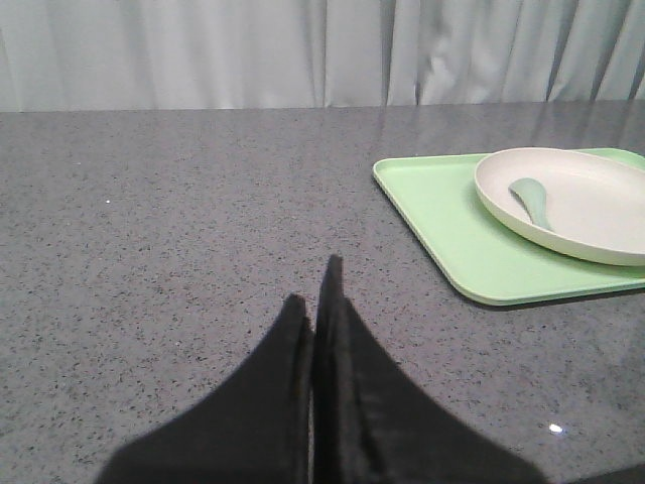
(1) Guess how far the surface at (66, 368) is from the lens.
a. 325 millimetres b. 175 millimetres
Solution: a
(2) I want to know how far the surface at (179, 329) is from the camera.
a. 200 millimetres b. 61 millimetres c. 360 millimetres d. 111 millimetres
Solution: c
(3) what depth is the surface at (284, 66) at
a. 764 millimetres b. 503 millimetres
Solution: a
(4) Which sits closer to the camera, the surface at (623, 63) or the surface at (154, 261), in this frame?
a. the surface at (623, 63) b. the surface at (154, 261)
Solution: b
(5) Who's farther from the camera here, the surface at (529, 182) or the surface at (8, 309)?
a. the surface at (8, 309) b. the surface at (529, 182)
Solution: b
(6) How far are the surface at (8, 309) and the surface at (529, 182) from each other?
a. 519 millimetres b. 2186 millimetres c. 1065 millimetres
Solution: a
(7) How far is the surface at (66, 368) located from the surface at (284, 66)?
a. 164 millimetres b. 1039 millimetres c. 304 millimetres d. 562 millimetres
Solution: d
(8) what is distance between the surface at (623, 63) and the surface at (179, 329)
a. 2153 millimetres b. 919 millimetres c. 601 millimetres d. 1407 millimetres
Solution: b
